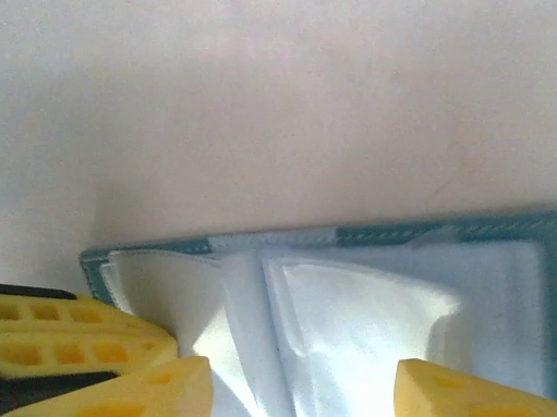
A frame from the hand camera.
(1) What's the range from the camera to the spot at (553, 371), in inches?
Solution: 4.2 in
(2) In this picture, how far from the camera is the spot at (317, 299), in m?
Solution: 0.128 m
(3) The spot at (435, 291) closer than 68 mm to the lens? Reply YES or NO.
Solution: NO
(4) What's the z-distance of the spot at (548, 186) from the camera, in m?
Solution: 0.098 m
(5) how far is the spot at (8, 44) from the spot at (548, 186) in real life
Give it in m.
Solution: 0.171 m
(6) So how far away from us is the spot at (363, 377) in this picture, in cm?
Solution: 12.9 cm
